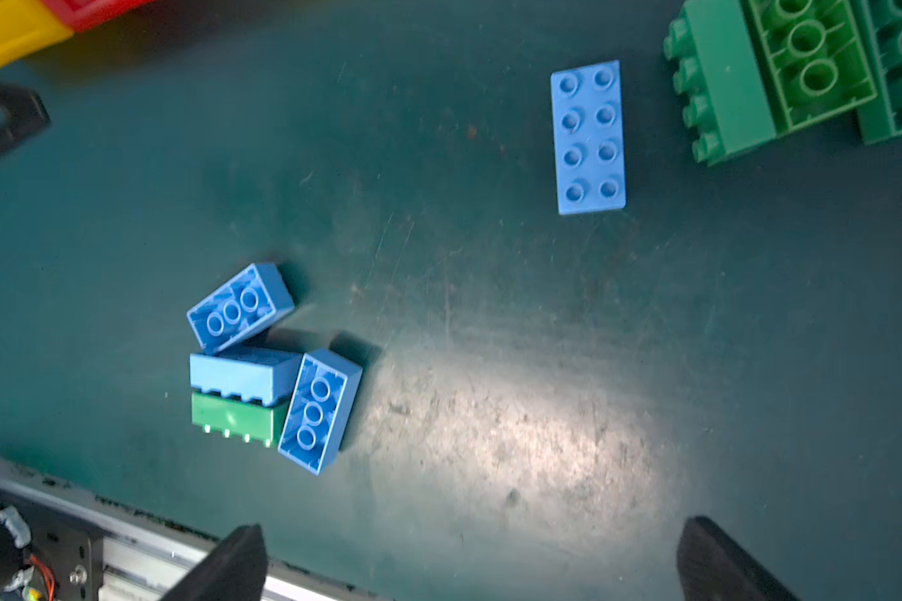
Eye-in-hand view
Does a push to the right in the image carry the lone blue brick at pixel 588,135 toward or away from the green brick at pixel 229,415? -> away from
If my eyes are on the green brick at pixel 229,415 and I'm where the camera is, should I glance left or right to spot the lone blue brick at pixel 588,135? -> right
